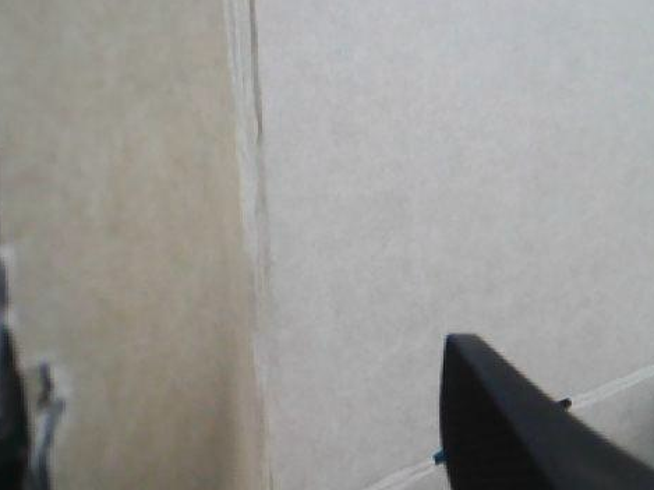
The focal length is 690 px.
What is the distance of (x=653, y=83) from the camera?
0.778 feet

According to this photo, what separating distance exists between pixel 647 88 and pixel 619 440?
13.3 centimetres

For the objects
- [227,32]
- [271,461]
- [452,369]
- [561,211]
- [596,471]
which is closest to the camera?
[596,471]

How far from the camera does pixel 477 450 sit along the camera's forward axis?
0.102m

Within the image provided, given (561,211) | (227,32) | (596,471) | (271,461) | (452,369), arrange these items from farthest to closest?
(561,211)
(271,461)
(227,32)
(452,369)
(596,471)

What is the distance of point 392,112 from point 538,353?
10.4 centimetres

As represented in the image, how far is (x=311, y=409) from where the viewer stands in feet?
0.632

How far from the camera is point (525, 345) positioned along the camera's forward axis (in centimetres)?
23.3

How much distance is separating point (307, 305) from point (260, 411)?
30 millimetres

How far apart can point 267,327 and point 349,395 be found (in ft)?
0.119

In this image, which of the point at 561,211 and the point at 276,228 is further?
the point at 561,211

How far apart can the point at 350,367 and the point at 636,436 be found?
14.6 centimetres

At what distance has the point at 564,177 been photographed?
0.225m

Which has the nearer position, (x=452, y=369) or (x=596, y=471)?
(x=596, y=471)

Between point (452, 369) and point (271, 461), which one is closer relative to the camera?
point (452, 369)

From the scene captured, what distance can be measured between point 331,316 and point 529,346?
81mm

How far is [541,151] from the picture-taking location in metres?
0.216

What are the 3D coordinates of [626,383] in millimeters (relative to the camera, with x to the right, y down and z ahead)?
(112, 51, 268)

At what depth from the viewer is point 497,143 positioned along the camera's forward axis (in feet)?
0.676

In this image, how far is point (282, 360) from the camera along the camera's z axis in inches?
7.22

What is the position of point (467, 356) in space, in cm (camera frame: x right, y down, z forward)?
(2.2, 1.7, 10.8)

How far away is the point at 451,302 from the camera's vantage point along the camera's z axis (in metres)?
0.211

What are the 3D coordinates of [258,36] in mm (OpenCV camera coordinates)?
(-16, -49, 159)
